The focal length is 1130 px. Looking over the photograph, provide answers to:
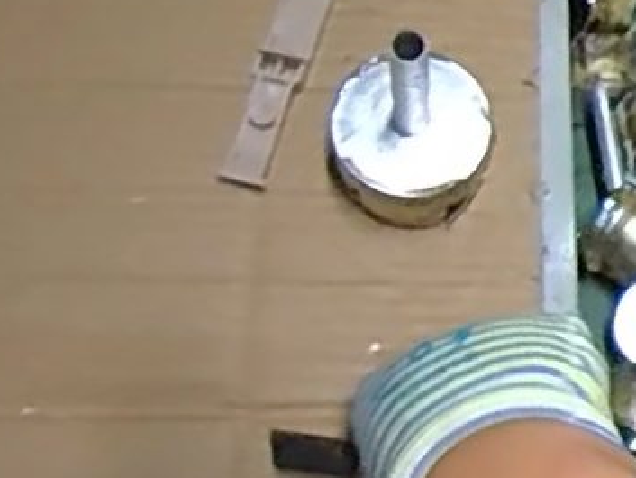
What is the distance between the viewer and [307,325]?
0.467 meters

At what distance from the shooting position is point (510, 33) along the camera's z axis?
49.6cm

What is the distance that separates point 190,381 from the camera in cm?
46.9

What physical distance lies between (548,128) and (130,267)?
0.185m

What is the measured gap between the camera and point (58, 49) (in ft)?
1.821

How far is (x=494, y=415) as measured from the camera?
31.6 cm

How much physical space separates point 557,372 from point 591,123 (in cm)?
46.4

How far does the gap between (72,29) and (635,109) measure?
1.205ft

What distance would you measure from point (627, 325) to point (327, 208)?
1.007ft

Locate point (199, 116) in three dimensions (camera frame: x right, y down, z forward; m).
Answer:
(-0.049, -0.053, 0.504)

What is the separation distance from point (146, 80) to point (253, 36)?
0.171 ft

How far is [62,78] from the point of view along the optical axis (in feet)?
1.795

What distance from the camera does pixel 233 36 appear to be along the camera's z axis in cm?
51.8

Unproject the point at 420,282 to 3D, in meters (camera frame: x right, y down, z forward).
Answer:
(0.043, 0.018, 0.468)

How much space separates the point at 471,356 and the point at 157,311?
16.8cm

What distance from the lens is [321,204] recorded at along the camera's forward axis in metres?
0.481

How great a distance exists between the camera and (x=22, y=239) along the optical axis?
0.501m

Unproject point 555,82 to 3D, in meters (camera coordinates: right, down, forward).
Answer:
(0.107, -0.071, 0.499)
